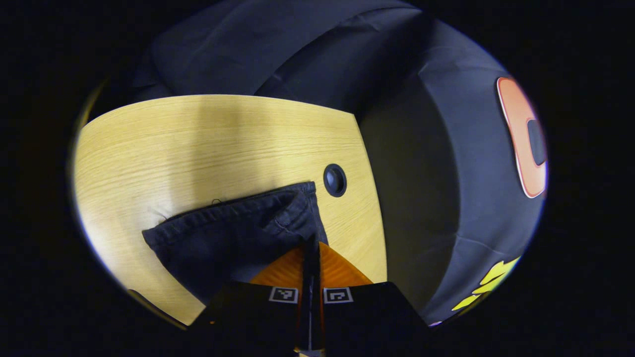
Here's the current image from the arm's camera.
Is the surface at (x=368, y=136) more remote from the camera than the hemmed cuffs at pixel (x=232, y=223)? yep
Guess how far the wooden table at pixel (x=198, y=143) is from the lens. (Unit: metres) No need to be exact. It's 0.12 metres away.
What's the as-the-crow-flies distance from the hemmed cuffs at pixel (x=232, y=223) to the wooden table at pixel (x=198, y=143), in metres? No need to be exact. My estimate is 0.10 metres.
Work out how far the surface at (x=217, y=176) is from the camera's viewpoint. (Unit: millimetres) That's 134 millimetres.
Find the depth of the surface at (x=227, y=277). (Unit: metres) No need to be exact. The surface at (x=227, y=277) sits about 0.10 metres away.
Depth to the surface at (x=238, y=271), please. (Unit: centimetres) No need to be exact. Looks like 11 centimetres.
